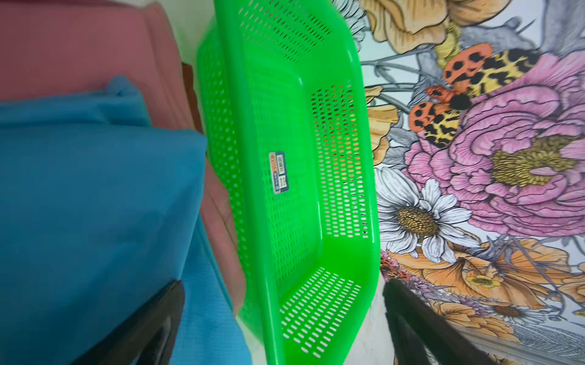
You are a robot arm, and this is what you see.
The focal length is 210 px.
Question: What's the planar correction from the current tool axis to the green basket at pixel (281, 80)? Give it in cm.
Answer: Left: 0.2 cm and up: 6.9 cm.

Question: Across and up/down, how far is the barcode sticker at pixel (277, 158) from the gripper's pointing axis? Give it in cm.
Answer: Left: 0.8 cm and down: 2.4 cm.

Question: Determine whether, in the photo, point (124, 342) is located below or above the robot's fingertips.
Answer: Below.

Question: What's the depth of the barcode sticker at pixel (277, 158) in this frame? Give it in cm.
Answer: ~29.4 cm.

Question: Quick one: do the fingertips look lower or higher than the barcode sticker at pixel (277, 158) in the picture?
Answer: Lower.

